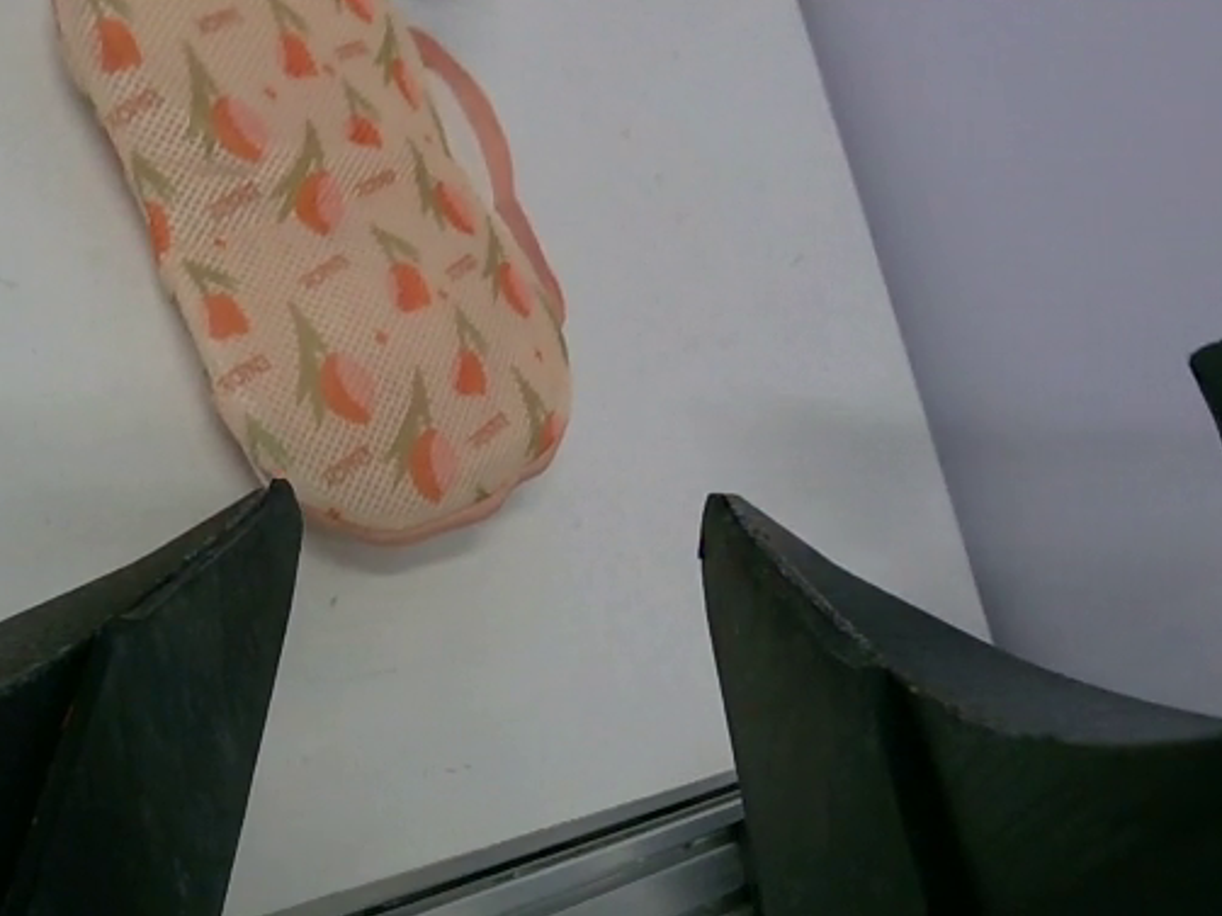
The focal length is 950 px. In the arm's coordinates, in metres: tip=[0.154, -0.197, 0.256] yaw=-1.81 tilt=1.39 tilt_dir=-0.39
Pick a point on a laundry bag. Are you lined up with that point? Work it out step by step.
Laundry bag: at (300, 200)
Where the gripper would land if it went straight down: (48, 689)
Offset right in the picture ≈ 0.042 m
Offset up in the picture ≈ 0.196 m
Picture right, in the arm's axes = (cos(yaw), sin(yaw)) = (cos(-1.81), sin(-1.81)) = (-0.237, -0.972)
Picture up, in the arm's axes = (-sin(yaw), cos(yaw)) = (0.972, -0.237)
Move = offset right × picture right + offset up × picture up = 0.042 × (-0.237, -0.972) + 0.196 × (0.972, -0.237) = (0.181, -0.087) m
Target = tip + move = (0.154, -0.197) + (0.181, -0.087) = (0.335, -0.284) m
Distance to move = √(0.181² + (-0.087)²) = 0.201 m
Lined up (within 0.02 m)? 0.201 ≥ 0.02, so no
